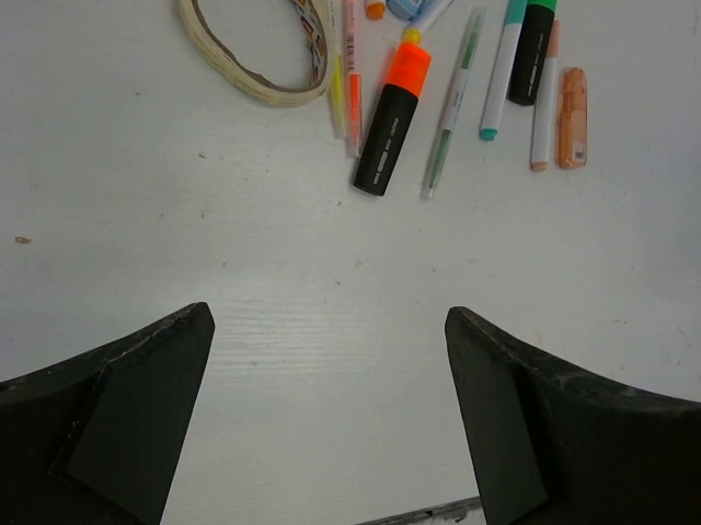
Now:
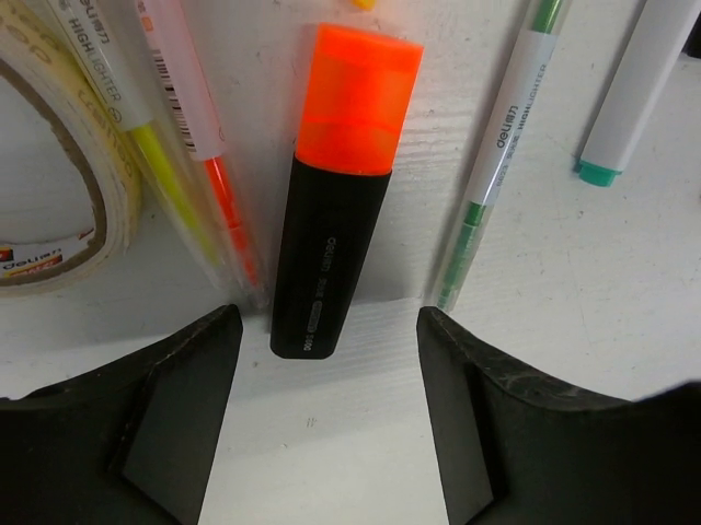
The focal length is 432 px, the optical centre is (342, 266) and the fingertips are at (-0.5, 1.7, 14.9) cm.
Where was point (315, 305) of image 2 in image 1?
[384, 154]
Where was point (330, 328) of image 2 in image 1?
[388, 173]
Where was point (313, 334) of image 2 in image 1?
[380, 172]
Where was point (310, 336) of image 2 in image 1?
[378, 174]
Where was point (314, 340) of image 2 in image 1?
[379, 177]
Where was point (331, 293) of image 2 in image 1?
[391, 149]
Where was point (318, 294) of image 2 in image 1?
[386, 148]
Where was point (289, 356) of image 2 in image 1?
[363, 187]
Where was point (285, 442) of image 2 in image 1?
[338, 278]
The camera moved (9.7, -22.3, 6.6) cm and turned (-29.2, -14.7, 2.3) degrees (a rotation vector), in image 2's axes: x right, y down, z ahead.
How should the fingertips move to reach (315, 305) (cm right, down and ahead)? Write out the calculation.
Match in image 1: (384, 154)
Lens distortion: small
With the camera's turn undone = (384, 154) rotated by (29.2, 14.7, -2.3) degrees = (529, -177)
Parallax in y = -177 - 305 = -482 px
Pixels from centre = -177 - 266 = -443 px
Depth = (focal length × move down - pixels from centre × move ahead) / parallax = (432 × (-22.3) - (-443) × 6.6) / (-482) = (-9633.6 - (-2923.8)) / (-482) = -6709.8 / (-482) = 13.9 cm
Right of the camera = (x - centre x) × depth / focal length = (315 - 342) × 13.9 / 432 = -0.9 cm
Down from the camera = (y - centre y) × depth / focal length = (305 - 266) × 13.9 / 432 = 1.3 cm
Offset = (right, down, depth) - fingertips = (-0.9, 1.3, 13.9) - (-0.5, 1.7, 14.9) = (-0.4, -0.4, -1.0) cm
Would closing now pinch that exact spot? maybe
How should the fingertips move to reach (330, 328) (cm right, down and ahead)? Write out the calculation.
Match in image 1: (388, 173)
Lens distortion: small
With the camera's turn undone = (388, 173) rotated by (29.2, 14.7, -2.3) degrees = (533, -142)
Parallax in y = -142 - 328 = -470 px
Pixels from centre = -142 - 266 = -408 px
Depth = (focal length × move down - pixels from centre × move ahead) / parallax = (432 × (-22.3) - (-408) × 6.6) / (-470) = (-9633.6 - (-2692.8)) / (-470) = -6940.8 / (-470) = 14.8 cm
Right of the camera = (x - centre x) × depth / focal length = (330 - 342) × 14.8 / 432 = -0.4 cm
Down from the camera = (y - centre y) × depth / focal length = (328 - 266) × 14.8 / 432 = 2.1 cm
Offset = (right, down, depth) - fingertips = (-0.4, 2.1, 14.8) - (-0.5, 1.7, 14.9) = (0.1, 0.4, -0.1) cm
Would closing now pinch that exact spot? yes
